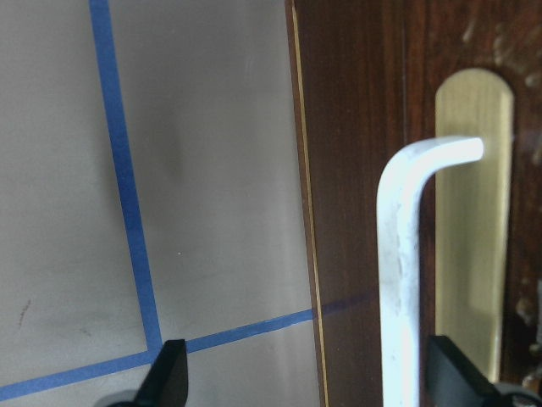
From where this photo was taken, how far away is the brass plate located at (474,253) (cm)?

13.2 centimetres

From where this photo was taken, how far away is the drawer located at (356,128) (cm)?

19.8 centimetres

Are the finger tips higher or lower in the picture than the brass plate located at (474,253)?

lower

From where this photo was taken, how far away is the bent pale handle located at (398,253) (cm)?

12.5 centimetres

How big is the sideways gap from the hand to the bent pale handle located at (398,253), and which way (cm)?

2.7 centimetres to the right

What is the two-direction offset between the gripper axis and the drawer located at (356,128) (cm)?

2.9 centimetres to the right, then 9.1 centimetres up

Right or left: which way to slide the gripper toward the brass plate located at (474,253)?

right

